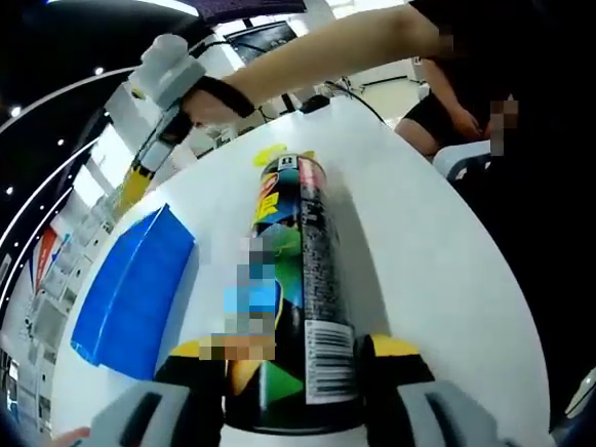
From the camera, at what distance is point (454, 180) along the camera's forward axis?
33.2cm

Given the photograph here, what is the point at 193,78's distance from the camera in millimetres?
169

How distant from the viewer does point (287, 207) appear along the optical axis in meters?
0.135

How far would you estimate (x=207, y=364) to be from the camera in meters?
0.070

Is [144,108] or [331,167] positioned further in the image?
[144,108]

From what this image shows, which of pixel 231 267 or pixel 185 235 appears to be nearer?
pixel 231 267

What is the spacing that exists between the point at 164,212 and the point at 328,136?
0.297 m

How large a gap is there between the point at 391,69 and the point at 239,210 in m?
4.503

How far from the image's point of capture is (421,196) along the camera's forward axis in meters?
0.183

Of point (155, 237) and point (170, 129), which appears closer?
point (170, 129)

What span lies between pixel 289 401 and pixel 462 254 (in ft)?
0.487

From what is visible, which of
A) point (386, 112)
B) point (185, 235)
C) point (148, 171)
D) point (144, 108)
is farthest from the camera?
point (144, 108)

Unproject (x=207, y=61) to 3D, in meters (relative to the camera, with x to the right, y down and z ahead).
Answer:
(-1.877, -3.485, 3.322)

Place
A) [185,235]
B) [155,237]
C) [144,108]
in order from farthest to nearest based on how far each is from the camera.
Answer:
[144,108]
[185,235]
[155,237]

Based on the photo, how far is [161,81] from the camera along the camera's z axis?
14.9 cm

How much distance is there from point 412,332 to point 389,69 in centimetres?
460.7

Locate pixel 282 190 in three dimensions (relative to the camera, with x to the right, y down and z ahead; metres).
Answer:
(-0.011, -0.024, 0.151)

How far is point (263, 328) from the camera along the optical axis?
7.9 centimetres

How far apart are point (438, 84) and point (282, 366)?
0.854 m

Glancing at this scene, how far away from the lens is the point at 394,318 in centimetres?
12.0

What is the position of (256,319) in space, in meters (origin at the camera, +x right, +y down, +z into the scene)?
(-0.017, 0.040, 0.083)

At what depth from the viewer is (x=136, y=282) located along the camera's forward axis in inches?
7.08

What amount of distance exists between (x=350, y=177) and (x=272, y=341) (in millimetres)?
215
